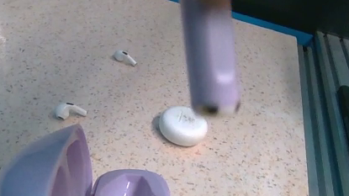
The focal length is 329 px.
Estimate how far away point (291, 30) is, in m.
0.623
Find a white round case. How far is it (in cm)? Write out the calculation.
Position in the image: (183, 125)
Edges: (163, 112), (200, 141)
Apparent span = sqrt((200 - 163)^2 + (141 - 112)^2) = 47 px
Actual span ≈ 4.7 cm
Depth = focal length * actual span / apparent span = 329 * 4.7 / 47 = 32.9 cm
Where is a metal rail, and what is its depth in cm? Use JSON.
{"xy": [337, 183], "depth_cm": 32.8}
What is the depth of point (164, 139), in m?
0.333
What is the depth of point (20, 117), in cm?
32.6
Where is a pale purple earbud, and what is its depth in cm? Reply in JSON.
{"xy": [209, 48], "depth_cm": 4.3}
